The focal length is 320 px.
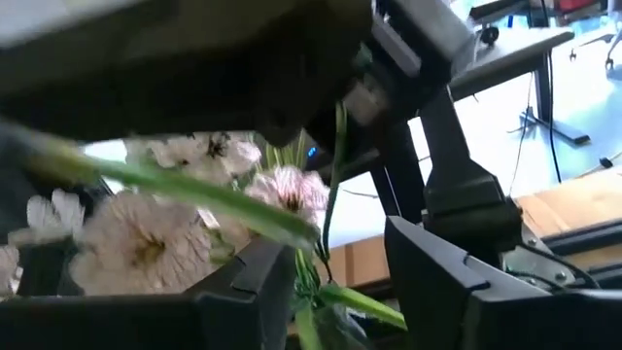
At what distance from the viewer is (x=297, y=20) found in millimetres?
63

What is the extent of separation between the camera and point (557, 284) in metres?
0.330

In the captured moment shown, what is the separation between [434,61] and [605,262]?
419mm

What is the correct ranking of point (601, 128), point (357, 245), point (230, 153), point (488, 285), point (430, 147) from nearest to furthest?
point (488, 285) < point (230, 153) < point (430, 147) < point (357, 245) < point (601, 128)

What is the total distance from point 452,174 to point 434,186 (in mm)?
22

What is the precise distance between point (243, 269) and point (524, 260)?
1.286 ft

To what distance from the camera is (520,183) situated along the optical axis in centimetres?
181.3

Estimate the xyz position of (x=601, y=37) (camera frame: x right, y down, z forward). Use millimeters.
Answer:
(2408, -1172, 2659)

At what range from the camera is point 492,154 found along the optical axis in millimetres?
2164

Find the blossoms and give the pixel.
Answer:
[147, 244]

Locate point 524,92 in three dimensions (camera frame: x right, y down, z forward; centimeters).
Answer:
(158.7, -63.3, 240.0)

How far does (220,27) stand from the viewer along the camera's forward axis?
6.3 cm

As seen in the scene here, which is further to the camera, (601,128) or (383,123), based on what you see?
(601,128)

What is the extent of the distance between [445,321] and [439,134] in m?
0.311

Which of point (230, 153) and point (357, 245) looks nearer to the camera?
point (230, 153)

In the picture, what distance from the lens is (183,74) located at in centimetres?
6.6

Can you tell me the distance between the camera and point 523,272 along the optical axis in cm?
34.5

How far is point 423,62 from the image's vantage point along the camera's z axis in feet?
0.225
